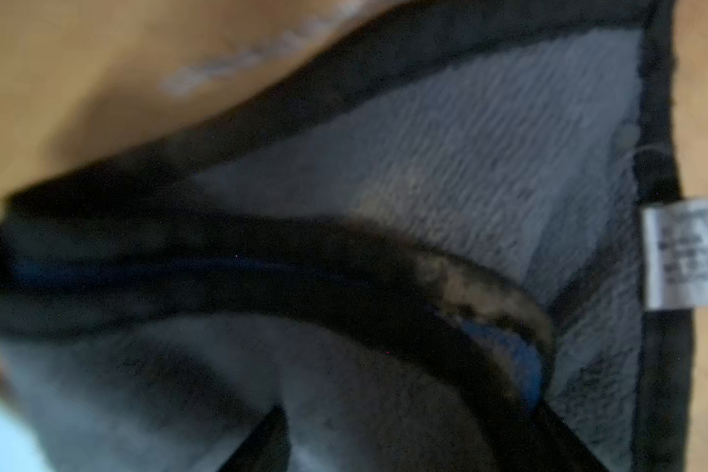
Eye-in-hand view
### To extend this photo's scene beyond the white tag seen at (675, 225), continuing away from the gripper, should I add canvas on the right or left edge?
Right

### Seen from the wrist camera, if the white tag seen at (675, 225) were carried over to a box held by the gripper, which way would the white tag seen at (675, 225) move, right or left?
Left

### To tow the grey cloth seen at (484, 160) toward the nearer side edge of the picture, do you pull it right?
Yes

